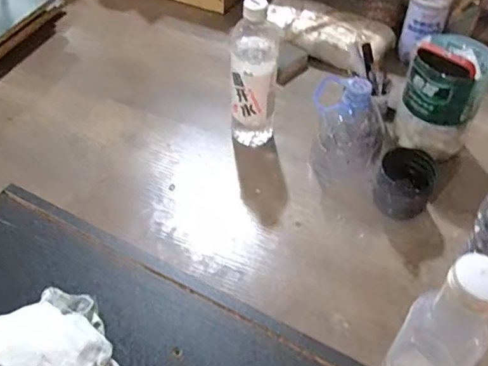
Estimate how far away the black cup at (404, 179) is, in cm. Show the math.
Edges: (404, 147), (404, 220)
True size ≈ 9.4 cm
Apparent size = 220 − 147 = 73 px
Focal length ≈ 500 px
Depth = focal length × true size / apparent size = 500 × 9.4 / 73 = 64.4 cm
